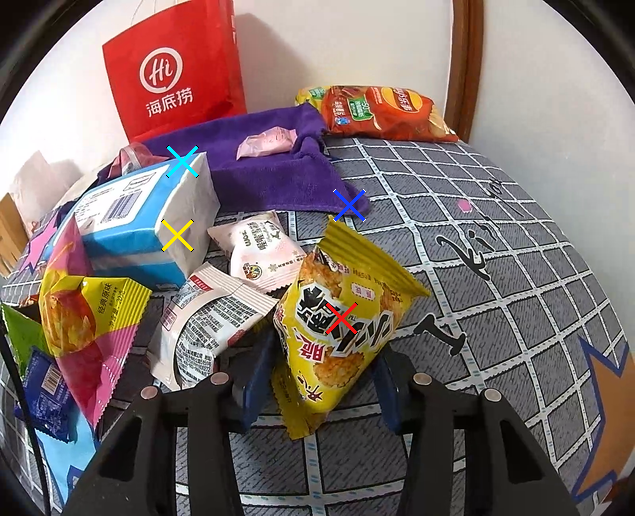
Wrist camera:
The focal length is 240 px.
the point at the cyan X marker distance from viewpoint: 14.1 cm
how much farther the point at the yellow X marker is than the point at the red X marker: 5.1 cm
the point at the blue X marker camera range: 17.8 cm
